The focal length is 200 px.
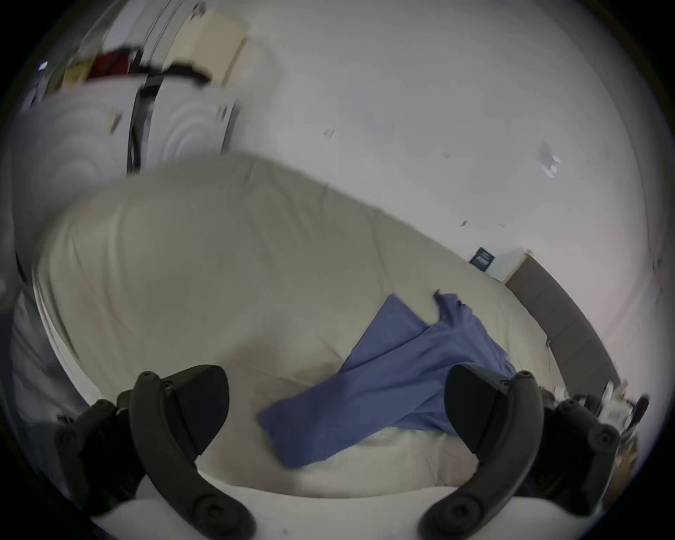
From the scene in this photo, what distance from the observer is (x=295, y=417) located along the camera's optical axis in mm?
202

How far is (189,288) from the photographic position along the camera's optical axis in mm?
279

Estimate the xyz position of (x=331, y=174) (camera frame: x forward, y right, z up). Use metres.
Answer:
(1.092, -0.037, 0.565)

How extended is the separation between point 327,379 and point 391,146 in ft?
3.770

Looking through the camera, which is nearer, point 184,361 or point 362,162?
point 184,361

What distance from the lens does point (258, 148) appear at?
104.8 cm

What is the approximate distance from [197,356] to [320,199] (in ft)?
2.787

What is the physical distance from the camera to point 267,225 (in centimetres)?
53.1

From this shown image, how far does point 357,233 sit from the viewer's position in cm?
75.8

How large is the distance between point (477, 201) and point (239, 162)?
57.56 inches

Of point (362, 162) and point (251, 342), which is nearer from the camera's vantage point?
point (251, 342)

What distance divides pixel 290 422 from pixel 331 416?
0.178 ft

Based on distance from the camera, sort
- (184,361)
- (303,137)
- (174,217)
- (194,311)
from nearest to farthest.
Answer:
(184,361) → (194,311) → (174,217) → (303,137)

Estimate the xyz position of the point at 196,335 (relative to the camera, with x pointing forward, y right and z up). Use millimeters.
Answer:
(230, -202, -93)

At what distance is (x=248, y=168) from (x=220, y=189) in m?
0.427

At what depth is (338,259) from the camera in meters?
0.540

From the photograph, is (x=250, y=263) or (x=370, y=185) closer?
(x=250, y=263)

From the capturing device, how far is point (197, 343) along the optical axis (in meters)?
0.223

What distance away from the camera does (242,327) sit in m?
0.277

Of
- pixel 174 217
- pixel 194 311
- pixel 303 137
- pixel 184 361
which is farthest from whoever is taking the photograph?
pixel 303 137

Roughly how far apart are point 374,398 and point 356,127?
1.202 meters

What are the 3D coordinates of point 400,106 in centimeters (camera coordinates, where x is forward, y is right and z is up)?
(82.8, 34.6, 90.9)

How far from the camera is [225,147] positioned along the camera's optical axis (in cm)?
105.4
